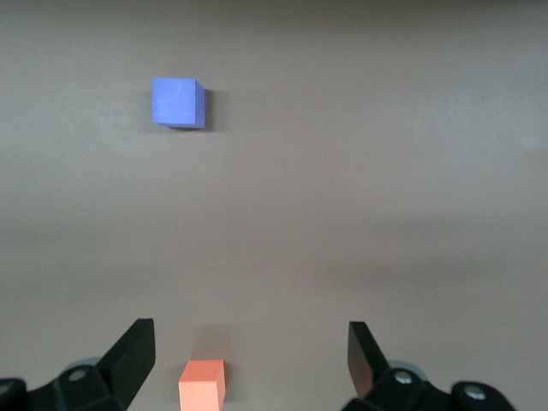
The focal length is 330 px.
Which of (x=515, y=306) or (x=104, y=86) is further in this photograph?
(x=515, y=306)

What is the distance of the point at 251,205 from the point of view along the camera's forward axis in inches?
20.92

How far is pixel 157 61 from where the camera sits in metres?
0.50

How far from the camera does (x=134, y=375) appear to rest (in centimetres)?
12.9

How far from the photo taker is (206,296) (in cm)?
55.3

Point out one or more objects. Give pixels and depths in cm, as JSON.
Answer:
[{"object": "orange block", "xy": [202, 384], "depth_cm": 52.2}, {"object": "purple block", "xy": [178, 103], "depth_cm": 44.8}]

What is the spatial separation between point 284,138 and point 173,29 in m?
0.23

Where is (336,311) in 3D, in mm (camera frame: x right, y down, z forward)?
(101, 176, 556)

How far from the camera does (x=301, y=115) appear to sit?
0.51 m

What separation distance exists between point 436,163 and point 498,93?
0.14 metres

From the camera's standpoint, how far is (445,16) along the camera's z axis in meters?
0.49

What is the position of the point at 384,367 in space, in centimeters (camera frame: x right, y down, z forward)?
(3.7, 5.6, 11.4)

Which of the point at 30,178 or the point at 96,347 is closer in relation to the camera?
the point at 30,178

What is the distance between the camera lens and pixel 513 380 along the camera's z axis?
573mm

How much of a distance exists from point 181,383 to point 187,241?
22.5 centimetres

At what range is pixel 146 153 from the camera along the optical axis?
1.708 feet

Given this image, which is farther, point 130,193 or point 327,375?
point 327,375

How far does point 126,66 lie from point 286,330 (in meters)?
0.49
